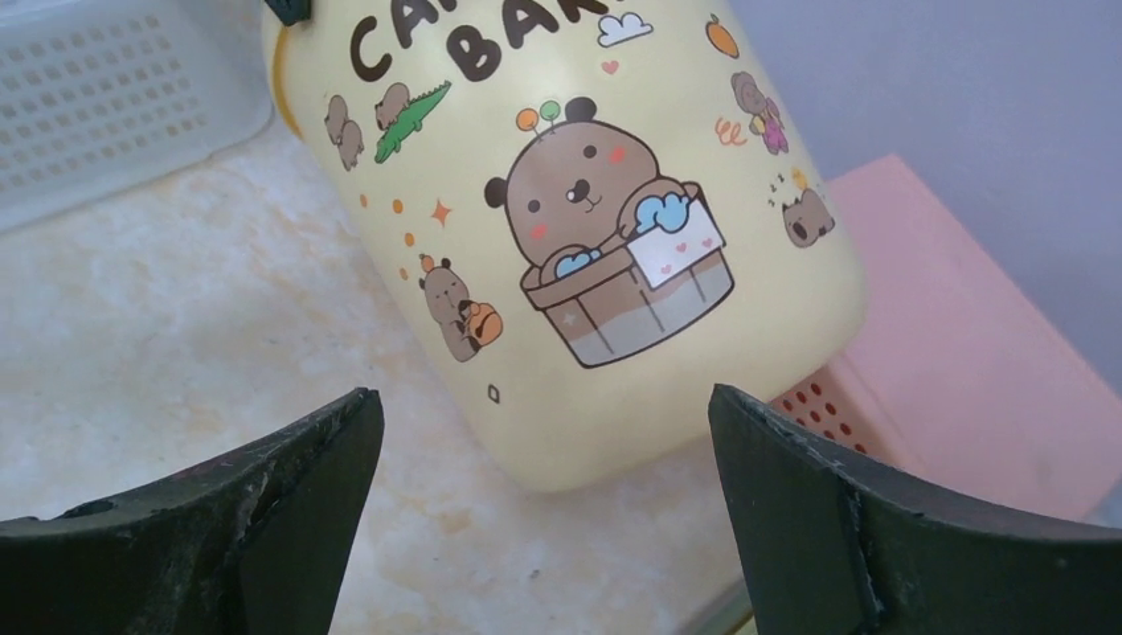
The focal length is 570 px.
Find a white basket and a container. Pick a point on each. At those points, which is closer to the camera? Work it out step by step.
White basket: at (134, 89), depth ≈ 36.6 cm
Container: at (555, 142), depth ≈ 20.2 cm
Depths: 20.2 < 36.6
Closer: container
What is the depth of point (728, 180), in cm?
20.5
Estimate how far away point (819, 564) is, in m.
0.090
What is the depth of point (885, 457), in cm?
33.6
